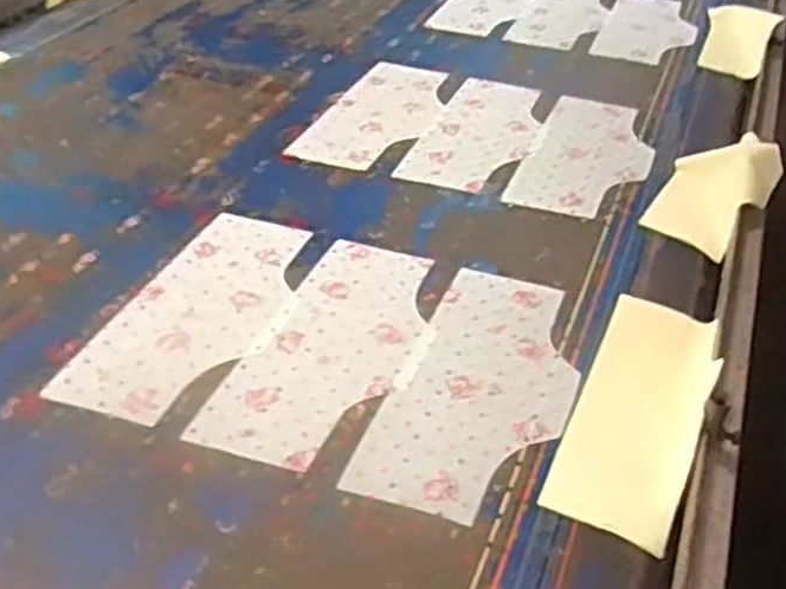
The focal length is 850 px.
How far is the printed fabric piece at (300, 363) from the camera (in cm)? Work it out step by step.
Endpoints: (411, 255), (249, 459)
True size ≈ 26.3 cm
Size in pixels = sqrt((411 - 249)^2 + (459 - 255)^2) = 260 px
Distance from the camera = focal length * true size / size in pixels = 850 * 26.3 / 260 = 86.0 cm
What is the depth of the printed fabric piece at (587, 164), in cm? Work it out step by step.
Endpoints: (530, 146), (650, 169)
True size ≈ 17.1 cm
Size in pixels = sqrt((650 - 530)^2 + (169 - 146)^2) = 122 px
Distance from the camera = focal length * true size / size in pixels = 850 * 17.1 / 122 = 119.1 cm
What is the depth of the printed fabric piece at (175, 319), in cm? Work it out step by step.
Endpoints: (288, 226), (103, 414)
True size ≈ 27.8 cm
Size in pixels = sqrt((288 - 103)^2 + (414 - 226)^2) = 264 px
Distance from the camera = focal length * true size / size in pixels = 850 * 27.8 / 264 = 89.5 cm
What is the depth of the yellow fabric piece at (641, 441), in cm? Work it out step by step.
Endpoints: (669, 307), (600, 530)
True size ≈ 22.0 cm
Size in pixels = sqrt((669 - 600)^2 + (530 - 307)^2) = 233 px
Distance from the camera = focal length * true size / size in pixels = 850 * 22.0 / 233 = 80.3 cm
